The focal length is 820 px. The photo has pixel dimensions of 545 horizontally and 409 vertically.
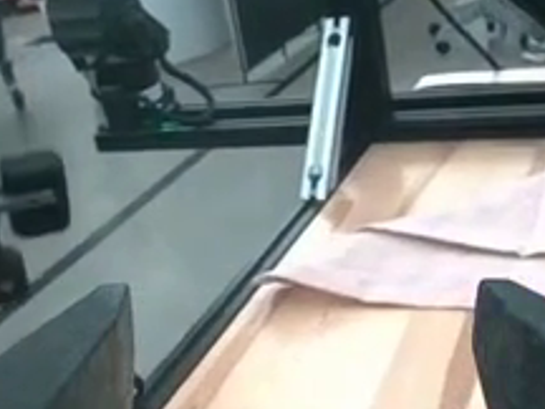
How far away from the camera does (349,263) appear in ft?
1.570

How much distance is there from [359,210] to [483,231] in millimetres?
102

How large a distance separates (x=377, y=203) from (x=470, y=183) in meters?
0.067

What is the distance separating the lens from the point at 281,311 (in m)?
0.469

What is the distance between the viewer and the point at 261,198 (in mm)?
629

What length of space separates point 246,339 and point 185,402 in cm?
5.7

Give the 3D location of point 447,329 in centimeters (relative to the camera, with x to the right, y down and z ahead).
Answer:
(8.8, 6.3, 42.2)

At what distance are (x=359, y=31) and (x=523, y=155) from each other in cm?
15.7

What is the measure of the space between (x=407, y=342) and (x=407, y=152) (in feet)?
0.846

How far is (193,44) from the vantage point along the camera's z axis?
4.074m

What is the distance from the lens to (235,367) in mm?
427

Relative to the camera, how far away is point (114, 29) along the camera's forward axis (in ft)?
2.429

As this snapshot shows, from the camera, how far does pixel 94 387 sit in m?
0.083

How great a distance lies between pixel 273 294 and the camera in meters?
0.487

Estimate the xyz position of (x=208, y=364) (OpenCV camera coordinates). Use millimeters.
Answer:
(-35, 84, 432)

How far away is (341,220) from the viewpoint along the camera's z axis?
562mm

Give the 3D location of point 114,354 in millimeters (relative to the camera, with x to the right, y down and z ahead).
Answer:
(-18, 17, 90)
